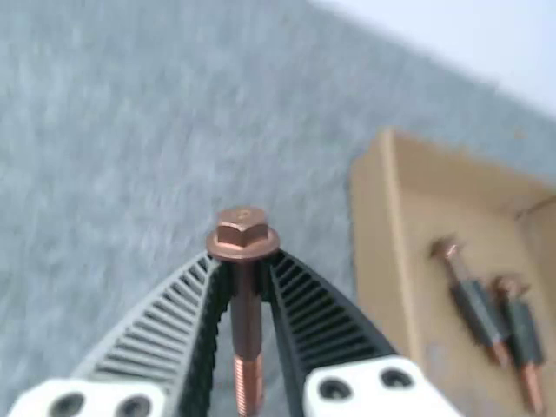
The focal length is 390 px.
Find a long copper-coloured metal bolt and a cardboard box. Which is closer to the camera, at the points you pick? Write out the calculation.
Long copper-coloured metal bolt: at (472, 300), depth: about 20.6 cm
Cardboard box: at (418, 193), depth: about 24.3 cm
Depths: 20.6 < 24.3
Answer: long copper-coloured metal bolt
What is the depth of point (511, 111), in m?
0.310
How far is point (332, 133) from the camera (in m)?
0.236
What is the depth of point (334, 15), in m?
0.290
